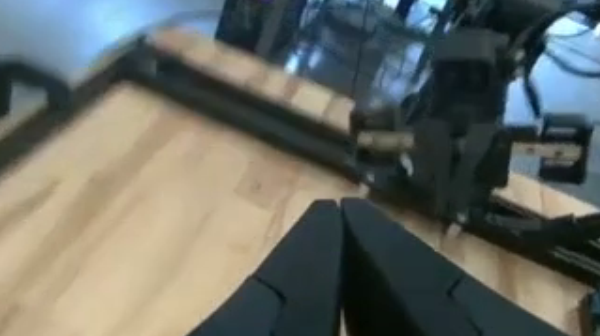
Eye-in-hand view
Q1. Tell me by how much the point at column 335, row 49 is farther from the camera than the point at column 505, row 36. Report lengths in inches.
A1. The gap is 85.1 in.

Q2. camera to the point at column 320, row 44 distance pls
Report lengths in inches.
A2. Depth: 103.3 in.

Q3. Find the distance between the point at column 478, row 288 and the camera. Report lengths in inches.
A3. Depth: 2.9 in.

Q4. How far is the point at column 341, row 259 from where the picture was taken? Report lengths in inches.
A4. Maybe 3.3 in.

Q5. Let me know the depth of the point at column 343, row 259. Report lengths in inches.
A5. Roughly 3.3 in.

